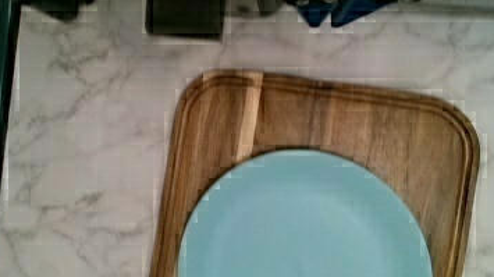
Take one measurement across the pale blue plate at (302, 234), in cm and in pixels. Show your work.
Physical span: about 22.7 cm
Edges: (188, 225), (418, 225)
Span in the image = 418 - 188 = 230 px
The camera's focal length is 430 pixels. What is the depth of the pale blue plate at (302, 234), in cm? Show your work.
Depth = focal length * physical span / span in the image = 430 * 22.7 / 230 = 42.4 cm
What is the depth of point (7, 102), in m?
0.514
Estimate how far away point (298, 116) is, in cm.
45.1
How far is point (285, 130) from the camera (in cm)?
45.3
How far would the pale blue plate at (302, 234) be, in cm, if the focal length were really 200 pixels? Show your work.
Depth = focal length * physical span / span in the image = 200 * 22.7 / 230 = 19.7 cm
